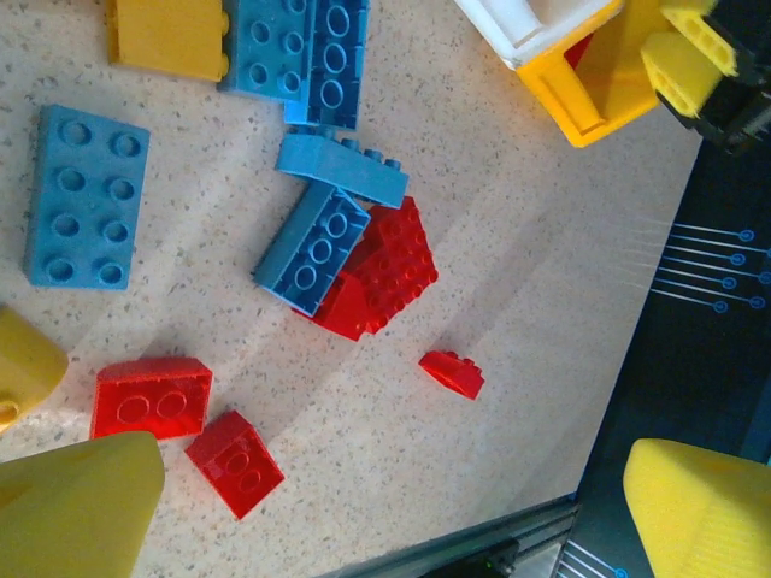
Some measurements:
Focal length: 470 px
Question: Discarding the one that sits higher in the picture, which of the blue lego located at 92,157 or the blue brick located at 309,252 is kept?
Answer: the blue brick

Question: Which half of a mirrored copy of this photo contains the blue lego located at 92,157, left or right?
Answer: right

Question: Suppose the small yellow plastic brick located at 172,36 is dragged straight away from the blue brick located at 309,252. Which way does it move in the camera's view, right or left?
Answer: left

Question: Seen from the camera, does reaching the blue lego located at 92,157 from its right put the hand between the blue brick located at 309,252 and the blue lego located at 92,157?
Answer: yes

